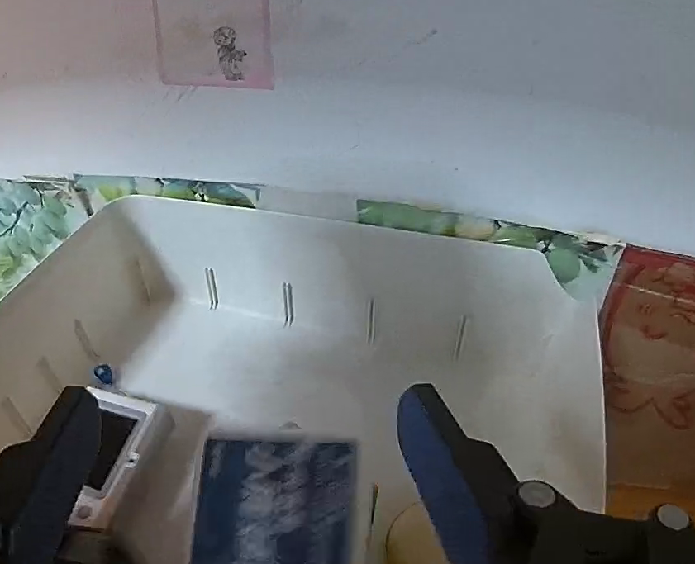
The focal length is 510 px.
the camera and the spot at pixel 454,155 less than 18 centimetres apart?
nope
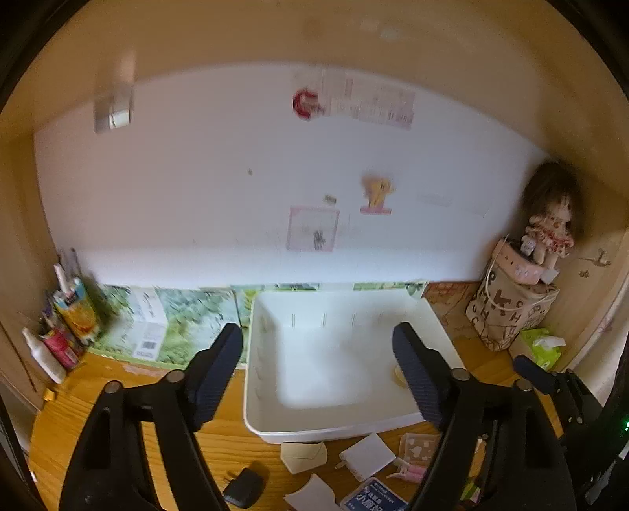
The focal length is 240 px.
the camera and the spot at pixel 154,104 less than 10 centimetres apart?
nope
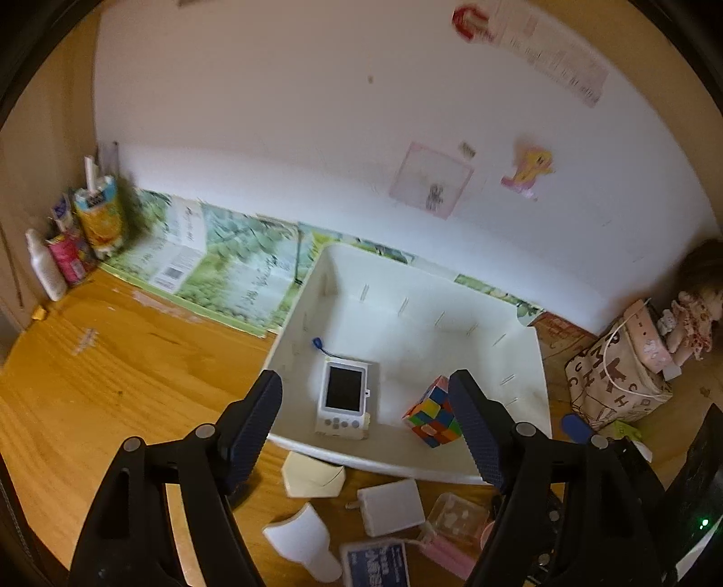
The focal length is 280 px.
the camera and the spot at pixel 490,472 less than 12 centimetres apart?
yep
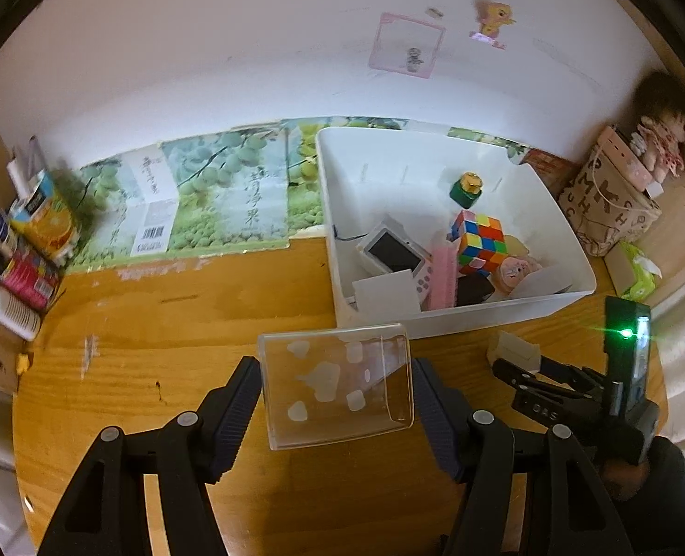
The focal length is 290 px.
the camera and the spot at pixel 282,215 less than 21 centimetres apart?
nope
